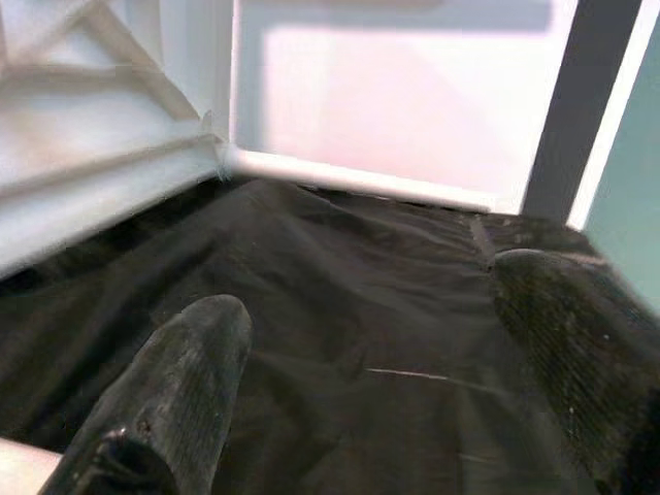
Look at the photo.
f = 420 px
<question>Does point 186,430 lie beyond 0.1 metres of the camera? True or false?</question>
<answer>false</answer>
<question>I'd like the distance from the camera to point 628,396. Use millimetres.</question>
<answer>61 millimetres</answer>
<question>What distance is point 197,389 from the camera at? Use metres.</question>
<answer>0.069 metres</answer>
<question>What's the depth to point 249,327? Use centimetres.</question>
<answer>9.4 centimetres</answer>
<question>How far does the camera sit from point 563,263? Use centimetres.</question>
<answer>8.6 centimetres</answer>
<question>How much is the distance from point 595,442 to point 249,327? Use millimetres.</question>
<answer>67 millimetres</answer>
